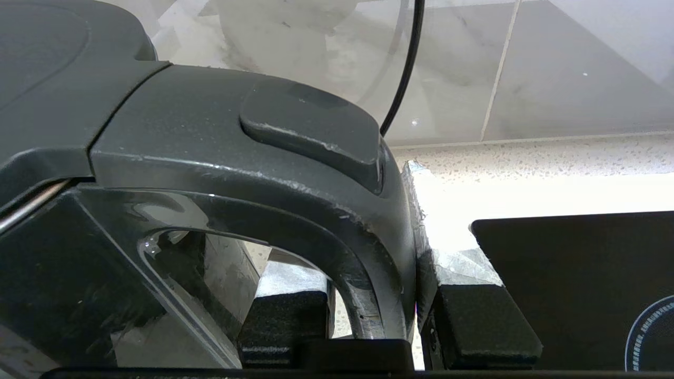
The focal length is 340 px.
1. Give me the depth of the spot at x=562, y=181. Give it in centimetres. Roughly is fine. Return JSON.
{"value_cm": 35}
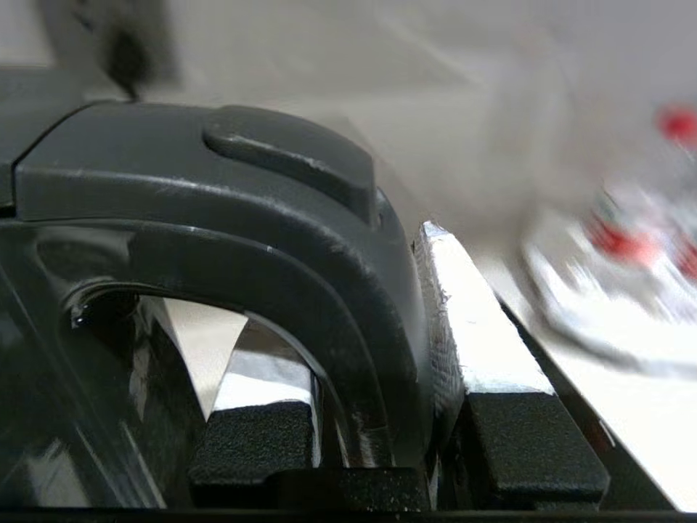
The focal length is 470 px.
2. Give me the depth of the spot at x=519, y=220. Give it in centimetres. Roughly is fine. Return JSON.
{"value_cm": 63}
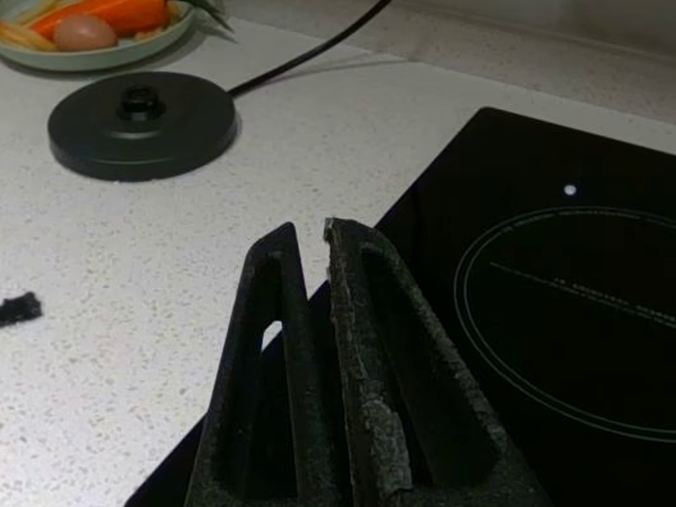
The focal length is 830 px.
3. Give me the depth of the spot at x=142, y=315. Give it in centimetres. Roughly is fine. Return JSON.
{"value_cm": 46}
